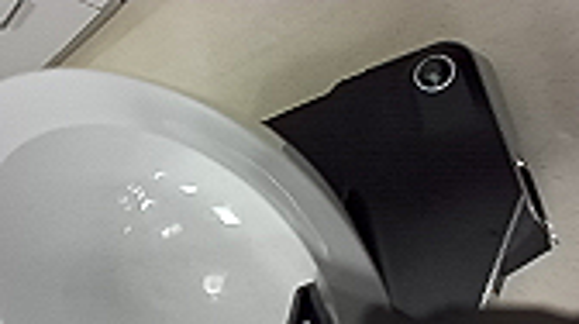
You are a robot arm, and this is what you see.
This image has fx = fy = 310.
Query: Estimate depth: the spot at x=25, y=84. Report lengths in m.
Result: 0.138
Query: Of the spot at x=77, y=222 and the spot at x=394, y=77, which one is farther from the camera?
Result: spot at x=394, y=77
Query: What is the distance between the camera and the spot at x=511, y=298 (m)?
Result: 0.596
Query: What distance is the spot at x=498, y=112 from the camera at (m)?
Result: 0.408
Query: How far does the camera sit from the spot at x=542, y=56 (m)?
Result: 0.603
Query: Tell me how far into the scene the spot at x=367, y=291 sits, measured from the camera. Report lengths in m.
Result: 0.142
Query: how far between the spot at x=542, y=56 and the spot at x=394, y=77
Report lengths in m.
Result: 0.359
